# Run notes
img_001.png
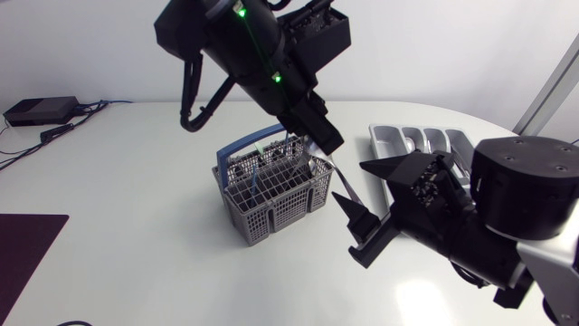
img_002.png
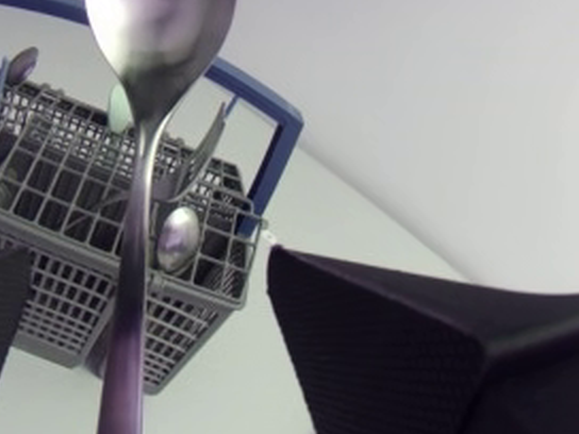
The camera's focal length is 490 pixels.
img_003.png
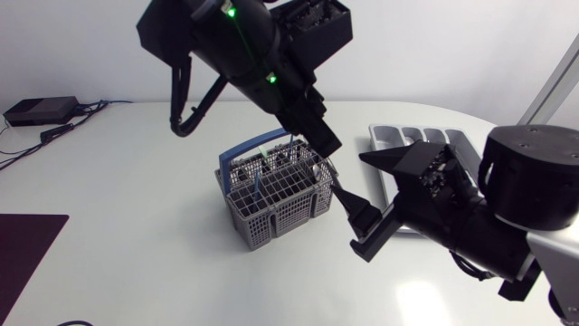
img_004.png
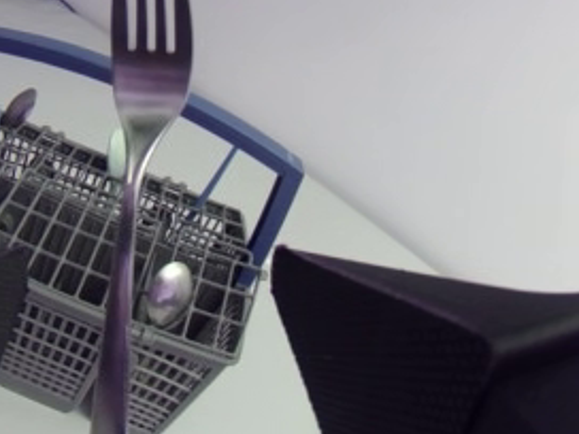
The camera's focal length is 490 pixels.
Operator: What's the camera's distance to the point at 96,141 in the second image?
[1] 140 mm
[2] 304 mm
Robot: [2] 304 mm
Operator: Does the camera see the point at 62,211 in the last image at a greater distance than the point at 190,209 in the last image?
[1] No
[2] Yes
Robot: [1] No
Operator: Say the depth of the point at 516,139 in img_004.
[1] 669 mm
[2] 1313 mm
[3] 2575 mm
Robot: [1] 669 mm
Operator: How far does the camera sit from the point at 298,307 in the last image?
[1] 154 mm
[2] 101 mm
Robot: [2] 101 mm
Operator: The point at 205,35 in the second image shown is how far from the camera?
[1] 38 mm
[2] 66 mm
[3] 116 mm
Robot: [3] 116 mm
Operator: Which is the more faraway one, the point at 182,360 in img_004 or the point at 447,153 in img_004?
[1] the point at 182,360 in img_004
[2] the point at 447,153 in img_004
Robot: [2] the point at 447,153 in img_004
